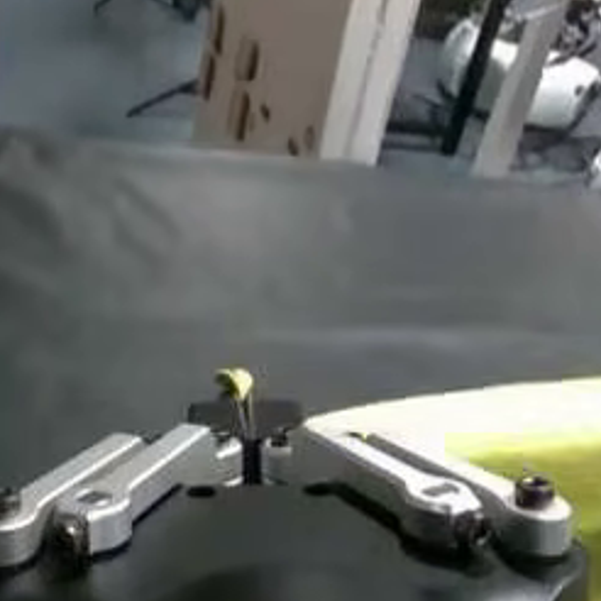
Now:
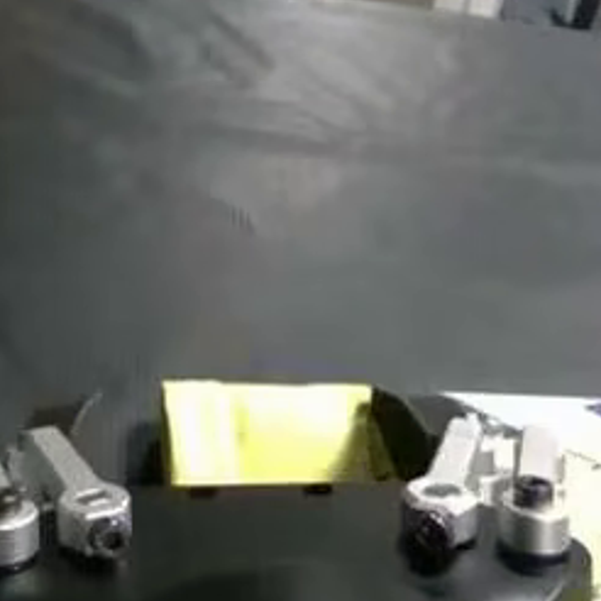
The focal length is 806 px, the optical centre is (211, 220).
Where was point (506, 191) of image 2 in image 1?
[400, 365]
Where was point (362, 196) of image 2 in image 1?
[271, 385]
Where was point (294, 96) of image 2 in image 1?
[203, 275]
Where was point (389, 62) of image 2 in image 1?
[290, 227]
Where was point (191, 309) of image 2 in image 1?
hidden
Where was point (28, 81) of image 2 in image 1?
out of view
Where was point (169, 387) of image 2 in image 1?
out of view
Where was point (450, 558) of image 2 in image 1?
on the gripper
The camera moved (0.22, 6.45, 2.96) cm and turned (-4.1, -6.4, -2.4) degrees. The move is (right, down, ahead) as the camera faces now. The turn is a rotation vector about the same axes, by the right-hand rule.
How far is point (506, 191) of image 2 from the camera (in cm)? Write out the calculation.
Same point in image 1: (400, 365)
Lens distortion: small
Without the rotation = (400, 365) rotated by (4.1, 6.4, 2.4) degrees = (490, 320)
Shift in y = 320 − 191 = 129 px
Pixels from centre = 320 − 220 = 100 px
Depth = (focal length × move down − pixels from centre × move ahead) / shift = (806 × 6.45 − 100 × 2.96) / 129 = (5198.7 − 296) / 129 = 4902.7 / 129 = 38.0 cm
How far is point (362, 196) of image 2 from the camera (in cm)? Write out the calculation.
Same point in image 1: (271, 385)
Lens distortion: small
Without the rotation = (271, 385) rotated by (4.1, 6.4, 2.4) degrees = (356, 332)
Shift in y = 332 − 196 = 136 px
Pixels from centre = 332 − 220 = 112 px
Depth = (focal length × move down − pixels from centre × move ahead) / shift = (806 × 6.45 − 112 × 2.96) / 136 = (5198.7 − 331.52) / 136 = 4867.18 / 136 = 35.8 cm
